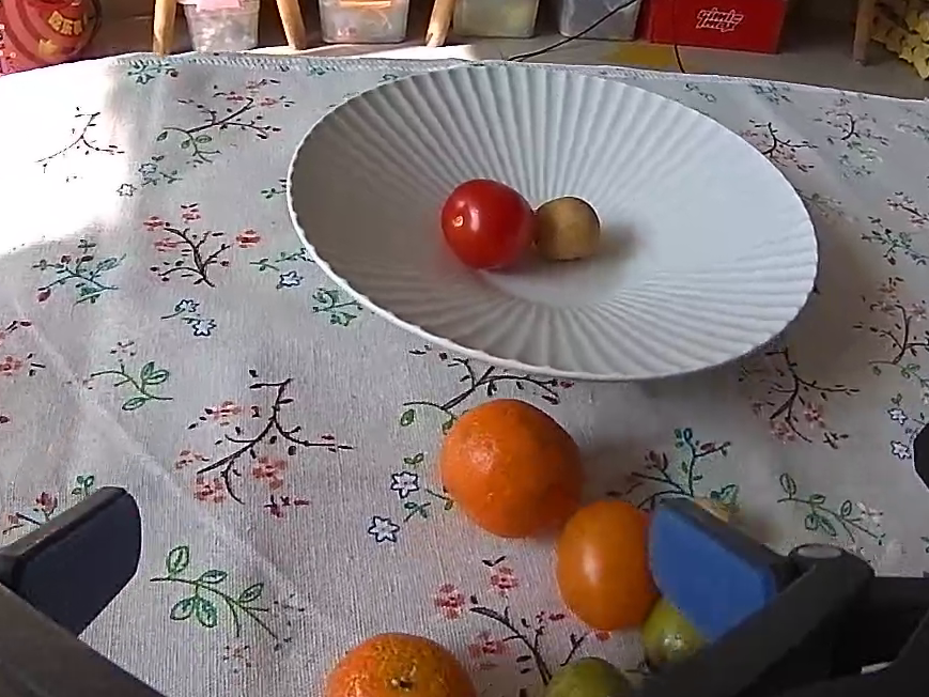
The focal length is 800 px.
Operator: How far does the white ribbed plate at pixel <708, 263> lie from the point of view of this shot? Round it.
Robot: Approximately 30 cm.
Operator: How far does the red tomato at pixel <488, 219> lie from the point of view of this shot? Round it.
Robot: Approximately 30 cm.
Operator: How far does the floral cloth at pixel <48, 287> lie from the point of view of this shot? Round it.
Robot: Approximately 31 cm.
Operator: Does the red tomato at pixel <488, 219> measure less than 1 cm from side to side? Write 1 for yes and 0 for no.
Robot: 0
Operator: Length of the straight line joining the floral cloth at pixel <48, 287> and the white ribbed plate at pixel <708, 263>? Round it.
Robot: That's roughly 27 cm.
